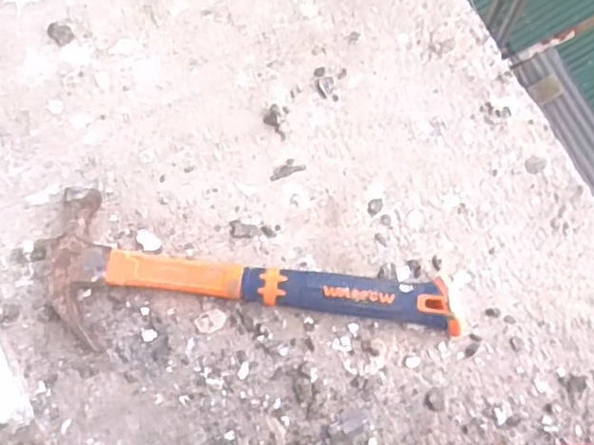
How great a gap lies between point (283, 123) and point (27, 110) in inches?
8.67

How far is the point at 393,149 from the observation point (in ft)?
1.743

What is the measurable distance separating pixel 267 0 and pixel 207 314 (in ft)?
0.934

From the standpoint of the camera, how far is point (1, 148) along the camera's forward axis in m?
0.531

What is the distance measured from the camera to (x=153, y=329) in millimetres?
495

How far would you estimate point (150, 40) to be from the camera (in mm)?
551

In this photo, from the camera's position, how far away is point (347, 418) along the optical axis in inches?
18.75

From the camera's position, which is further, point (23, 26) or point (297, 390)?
point (23, 26)

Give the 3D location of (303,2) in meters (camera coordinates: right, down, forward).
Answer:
(0.006, -0.198, 0.560)

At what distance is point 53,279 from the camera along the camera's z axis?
1.571ft

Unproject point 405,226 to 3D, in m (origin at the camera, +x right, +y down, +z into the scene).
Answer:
(0.091, 0.004, 0.517)

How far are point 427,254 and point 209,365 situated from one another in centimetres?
19.7

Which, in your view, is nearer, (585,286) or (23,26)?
(585,286)

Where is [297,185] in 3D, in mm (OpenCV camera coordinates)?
(1, -31, 523)

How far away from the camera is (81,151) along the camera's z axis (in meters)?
0.531

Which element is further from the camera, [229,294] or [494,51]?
[494,51]

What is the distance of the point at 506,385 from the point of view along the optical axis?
0.487 m

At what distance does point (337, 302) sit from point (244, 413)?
0.369 feet

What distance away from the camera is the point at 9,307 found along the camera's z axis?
1.639ft

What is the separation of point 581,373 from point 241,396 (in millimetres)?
268

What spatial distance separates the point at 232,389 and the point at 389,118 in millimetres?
262
